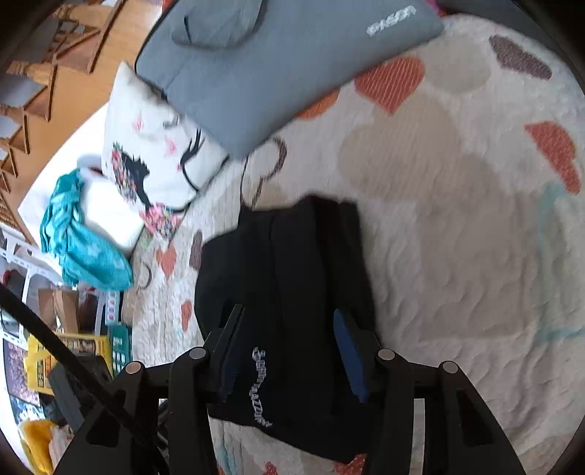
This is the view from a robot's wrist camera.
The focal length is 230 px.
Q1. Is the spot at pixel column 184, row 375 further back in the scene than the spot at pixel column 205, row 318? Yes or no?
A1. no

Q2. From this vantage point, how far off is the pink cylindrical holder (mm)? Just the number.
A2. not visible

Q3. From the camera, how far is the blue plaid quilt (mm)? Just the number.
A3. no blue plaid quilt in this image

